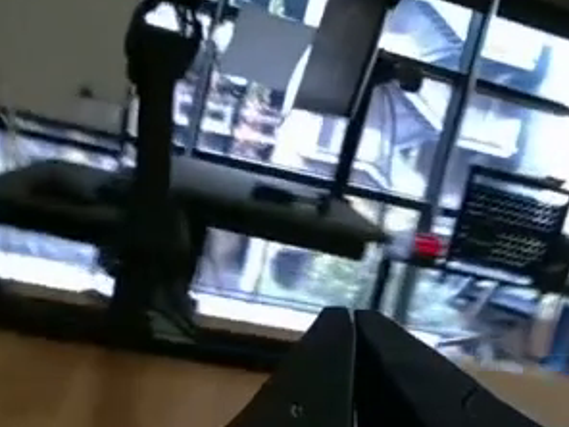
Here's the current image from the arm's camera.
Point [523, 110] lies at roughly 410.6 cm from the camera.
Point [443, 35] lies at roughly 399.6 cm from the camera.
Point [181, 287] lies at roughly 79.6 cm from the camera.
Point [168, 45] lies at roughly 77.8 cm from the camera.
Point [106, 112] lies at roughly 336.2 cm from the camera.
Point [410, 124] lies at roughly 403.8 cm from the camera.
